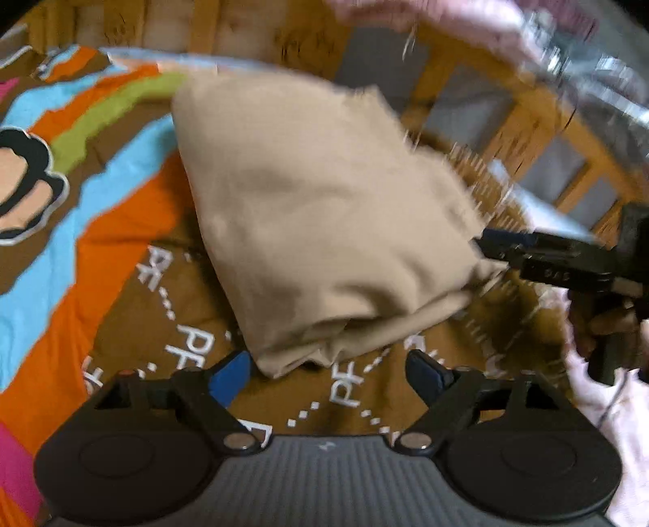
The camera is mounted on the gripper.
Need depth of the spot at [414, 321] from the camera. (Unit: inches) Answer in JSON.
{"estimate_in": 8.6}
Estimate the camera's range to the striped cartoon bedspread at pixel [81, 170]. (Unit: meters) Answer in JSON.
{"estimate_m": 0.222}
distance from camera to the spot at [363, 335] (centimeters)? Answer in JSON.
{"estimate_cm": 19.9}
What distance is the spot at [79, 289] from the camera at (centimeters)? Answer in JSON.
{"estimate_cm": 16.7}
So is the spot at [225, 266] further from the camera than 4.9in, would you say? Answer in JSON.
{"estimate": true}
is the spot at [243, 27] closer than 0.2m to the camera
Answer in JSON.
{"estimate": false}
